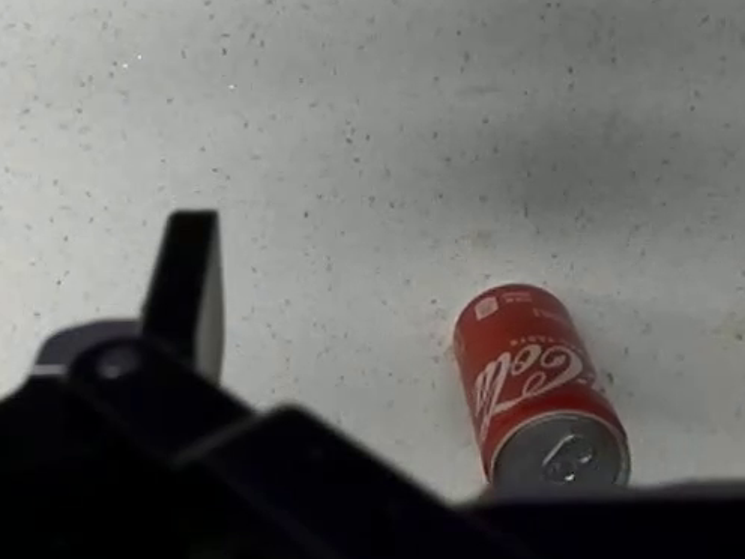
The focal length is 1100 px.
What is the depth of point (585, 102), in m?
0.481
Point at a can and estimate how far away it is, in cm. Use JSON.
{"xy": [548, 433], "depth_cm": 42.0}
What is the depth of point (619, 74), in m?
0.476
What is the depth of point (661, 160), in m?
0.489
